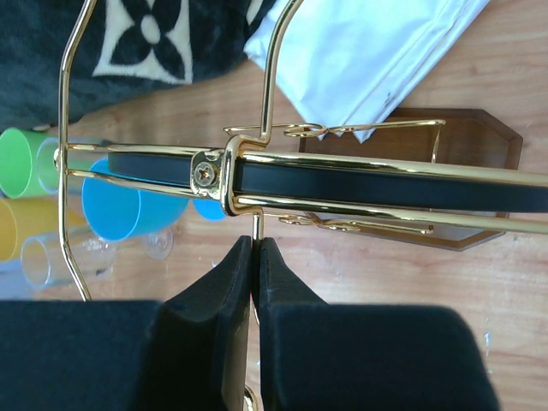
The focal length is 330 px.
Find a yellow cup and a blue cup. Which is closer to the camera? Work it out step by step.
Yellow cup: pixel (26, 217), depth ≈ 41.6 cm
Blue cup: pixel (121, 213), depth ≈ 35.1 cm
Compare the depths: 35.1 < 41.6
Answer: blue cup
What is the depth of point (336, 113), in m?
0.367
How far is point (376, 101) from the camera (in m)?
0.343
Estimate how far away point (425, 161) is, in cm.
34.2
